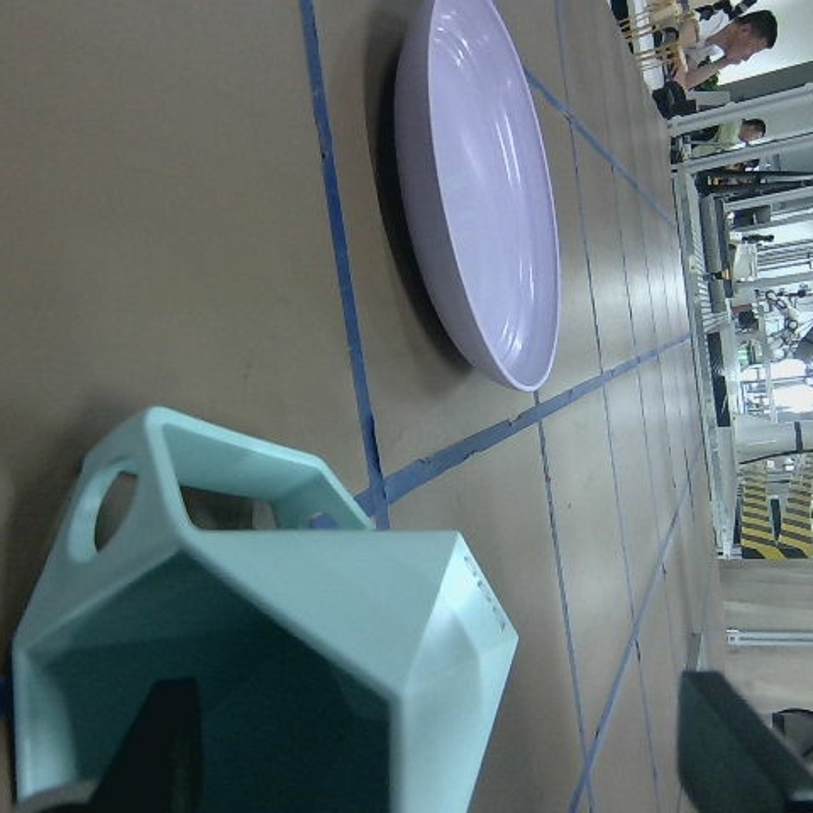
I'm aiming for the lavender plate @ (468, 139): left or right from here? Answer in JSON.
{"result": "right"}
Distance from the jaw tips to the lavender plate along the approach axis in inches? Answer in JSON.
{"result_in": 10.8}
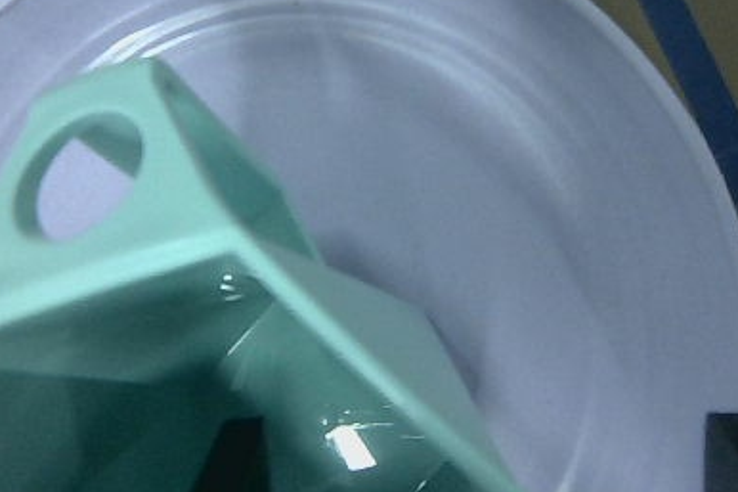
Distance from the jaw tips to the plate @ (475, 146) along the approach axis in inches? Answer in JSON.
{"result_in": 1.9}
